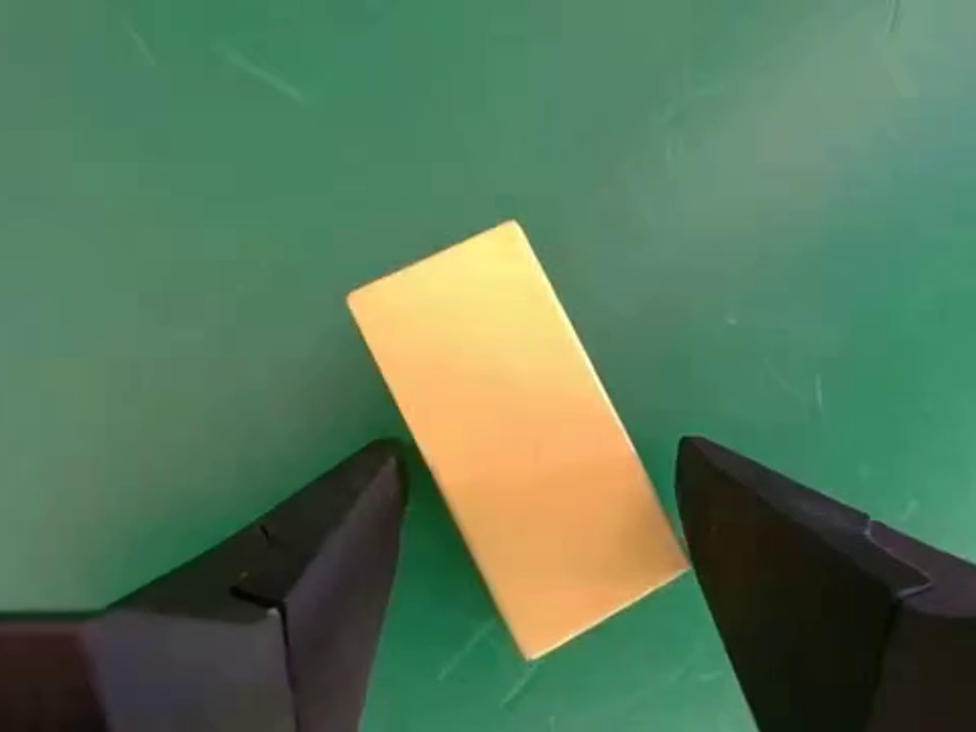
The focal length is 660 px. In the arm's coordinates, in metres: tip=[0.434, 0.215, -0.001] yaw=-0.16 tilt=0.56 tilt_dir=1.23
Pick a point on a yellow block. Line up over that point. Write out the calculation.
Yellow block: at (517, 440)
Spot straight below the gripper: (555, 474)
Error right in the picture: about -0.009 m
Error up in the picture: about 0.004 m
Picture right, in the arm's axes = (cos(yaw), sin(yaw)) = (cos(-0.16), sin(-0.16)) = (0.987, -0.159)
Picture up, in the arm's axes = (-sin(yaw), cos(yaw)) = (0.159, 0.987)
Move = error right * picture right + error up * picture up = -0.009 * (0.987, -0.159) + 0.004 * (0.159, 0.987) = (-0.008, 0.005) m
New position = tip + move = (0.434, 0.215) + (-0.008, 0.005) = (0.426, 0.220) m
Distance to move = sqrt((-0.008)^2 + 0.005^2) = 0.009 m
Lined up to begin with (within 0.02 m)? 0.009 < 0.02, so yes
